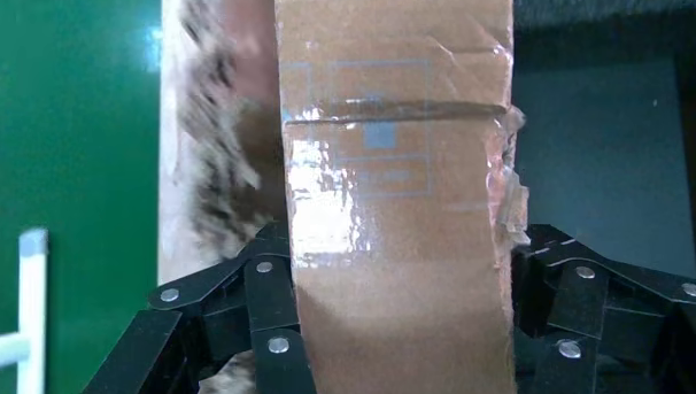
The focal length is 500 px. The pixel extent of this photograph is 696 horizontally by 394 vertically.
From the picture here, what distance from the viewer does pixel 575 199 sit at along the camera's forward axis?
39.2cm

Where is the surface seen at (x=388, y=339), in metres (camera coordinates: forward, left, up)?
(0.121, -0.010, -0.034)

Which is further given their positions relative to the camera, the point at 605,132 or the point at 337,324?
the point at 605,132

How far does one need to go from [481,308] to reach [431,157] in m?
0.038

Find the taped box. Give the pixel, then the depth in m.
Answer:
(396, 140), 0.117 m

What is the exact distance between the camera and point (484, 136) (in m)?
0.115

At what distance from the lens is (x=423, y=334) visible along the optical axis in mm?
120

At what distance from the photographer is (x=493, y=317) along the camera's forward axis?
0.391 feet

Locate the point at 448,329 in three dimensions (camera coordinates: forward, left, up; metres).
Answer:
(0.120, -0.024, -0.032)

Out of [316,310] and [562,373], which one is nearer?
[562,373]

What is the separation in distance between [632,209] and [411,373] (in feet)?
1.093

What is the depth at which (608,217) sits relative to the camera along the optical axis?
38.6 centimetres

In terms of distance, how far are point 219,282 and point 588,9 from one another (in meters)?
0.179

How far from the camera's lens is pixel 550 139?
39.7cm

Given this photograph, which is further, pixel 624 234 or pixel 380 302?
pixel 624 234

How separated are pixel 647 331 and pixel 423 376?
2.05 inches

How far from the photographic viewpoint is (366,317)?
121 mm

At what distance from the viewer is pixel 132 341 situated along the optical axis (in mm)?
102
